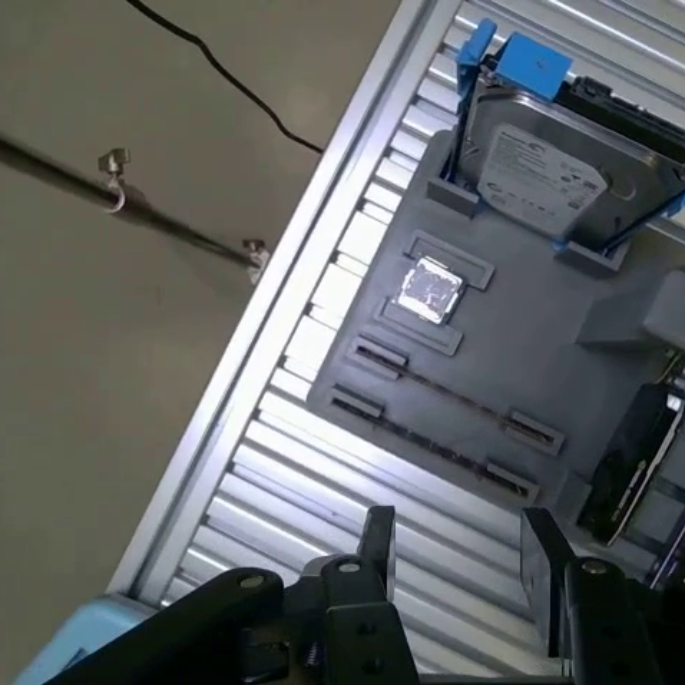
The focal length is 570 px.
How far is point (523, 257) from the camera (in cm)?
37.1
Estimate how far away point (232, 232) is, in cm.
116.8
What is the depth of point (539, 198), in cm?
31.4
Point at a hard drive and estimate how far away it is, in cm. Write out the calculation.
Pixel: (582, 164)
Edges: (470, 109), (666, 205)
Size in the image = √((666 − 470)² + (205 − 109)²) = 218 px
Real size ≈ 9.9 cm
Distance from the camera = focal length × real size / size in the image = 570 × 9.9 / 218 = 25.9 cm
